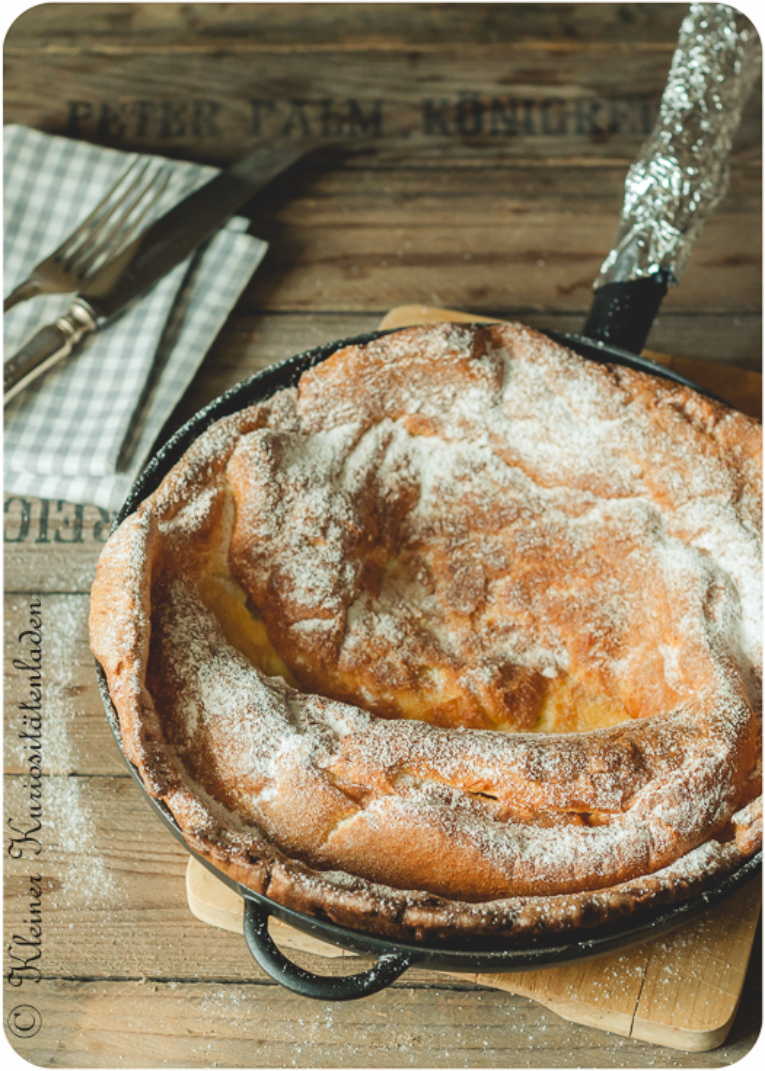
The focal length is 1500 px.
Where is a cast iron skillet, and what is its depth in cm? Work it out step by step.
Location: (359, 939)
Endpoints: (388, 332), (394, 979)
Size in the image = sqrt((394 - 388)^2 + (979 - 332)^2) = 647 px
Physical size: about 23.8 cm
Distance = focal length * physical size / size in the image = 1500 * 23.8 / 647 = 55.2 cm
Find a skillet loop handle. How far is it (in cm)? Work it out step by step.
Location: (311, 979)
Endpoints: (246, 943), (386, 987)
Size in the image = sqrt((386 - 246)^2 + (987 - 943)^2) = 147 px
Physical size: about 5.3 cm
Distance = focal length * physical size / size in the image = 1500 * 5.3 / 147 = 54.1 cm
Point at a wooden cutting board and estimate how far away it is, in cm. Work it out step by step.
Location: (618, 981)
Endpoints: (484, 316), (606, 1028)
Size in the image = sqrt((606 - 484)^2 + (1028 - 316)^2) = 722 px
Physical size: about 29.7 cm
Distance = focal length * physical size / size in the image = 1500 * 29.7 / 722 = 61.7 cm
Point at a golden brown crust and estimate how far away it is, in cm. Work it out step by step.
Location: (494, 576)
Endpoints: (98, 646), (751, 634)
Size in the image = sqrt((751 - 98)^2 + (646 - 634)^2) = 653 px
Physical size: about 27.3 cm
Distance = focal length * physical size / size in the image = 1500 * 27.3 / 653 = 62.7 cm
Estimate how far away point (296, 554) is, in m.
0.63
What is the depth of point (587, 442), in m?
0.67
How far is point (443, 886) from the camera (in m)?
0.56
